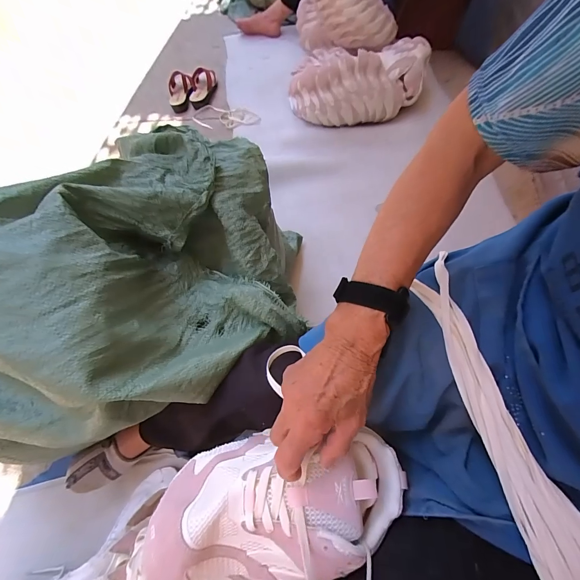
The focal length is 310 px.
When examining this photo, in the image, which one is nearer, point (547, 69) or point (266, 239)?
point (547, 69)

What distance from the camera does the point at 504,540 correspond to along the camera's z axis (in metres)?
0.256

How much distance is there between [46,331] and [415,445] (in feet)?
1.400

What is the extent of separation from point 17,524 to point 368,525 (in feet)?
2.437

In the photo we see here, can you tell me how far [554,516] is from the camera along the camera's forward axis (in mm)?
244

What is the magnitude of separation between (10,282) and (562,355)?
0.520 m

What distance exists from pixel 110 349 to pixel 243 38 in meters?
1.832

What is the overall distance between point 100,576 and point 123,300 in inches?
15.85

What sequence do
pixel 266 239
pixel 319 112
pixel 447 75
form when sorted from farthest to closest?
pixel 447 75
pixel 319 112
pixel 266 239

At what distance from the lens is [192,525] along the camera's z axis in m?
0.268

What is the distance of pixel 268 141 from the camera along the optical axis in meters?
1.365

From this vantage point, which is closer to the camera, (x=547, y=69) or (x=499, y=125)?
(x=547, y=69)

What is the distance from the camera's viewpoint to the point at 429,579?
271 mm

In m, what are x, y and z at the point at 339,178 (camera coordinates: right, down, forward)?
(0.158, -0.355, 0.989)

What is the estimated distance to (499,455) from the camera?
275 mm

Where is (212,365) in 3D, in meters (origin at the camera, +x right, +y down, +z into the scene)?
(-0.095, 0.093, 0.380)

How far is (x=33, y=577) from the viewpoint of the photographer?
57.5 cm

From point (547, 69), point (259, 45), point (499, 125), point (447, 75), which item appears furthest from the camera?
point (259, 45)

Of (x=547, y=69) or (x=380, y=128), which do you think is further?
(x=380, y=128)

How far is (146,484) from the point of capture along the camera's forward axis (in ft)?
2.018

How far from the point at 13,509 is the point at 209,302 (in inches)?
24.80

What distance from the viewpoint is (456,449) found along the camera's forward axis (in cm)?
31.5

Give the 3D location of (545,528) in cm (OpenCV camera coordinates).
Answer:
(20.0, 18.7, 24.2)
